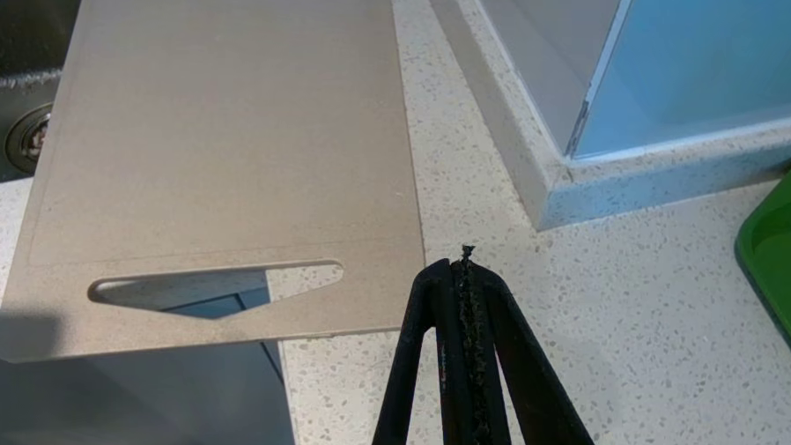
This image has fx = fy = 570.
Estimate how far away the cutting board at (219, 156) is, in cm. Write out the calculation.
Actual span ~ 24.7 cm
Edges: (37, 172), (408, 141)
Apparent span = sqrt((408 - 37)**2 + (172 - 141)**2) = 372 px
Depth = focal length * actual span / apparent span = 570 * 24.7 / 372 = 37.8 cm
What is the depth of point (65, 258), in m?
0.34
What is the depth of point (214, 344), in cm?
31.8
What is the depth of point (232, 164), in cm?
37.6
